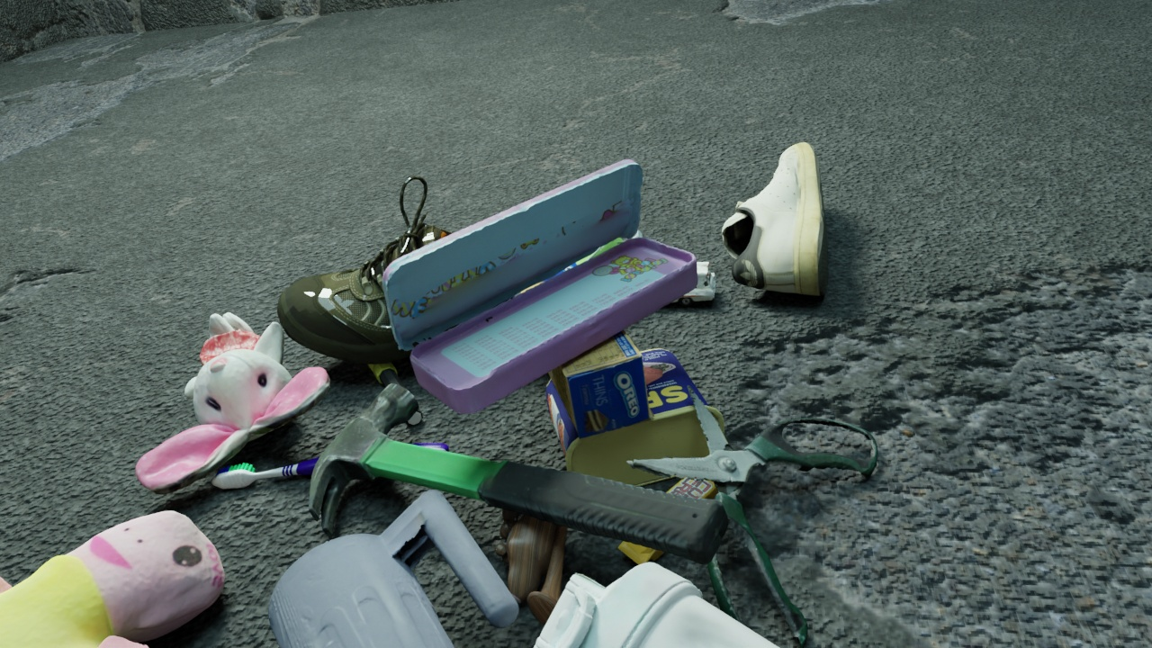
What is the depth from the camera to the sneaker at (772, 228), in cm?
85.7
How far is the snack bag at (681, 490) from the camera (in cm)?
55.7
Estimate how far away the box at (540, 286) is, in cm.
55.7
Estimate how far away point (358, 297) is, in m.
0.680
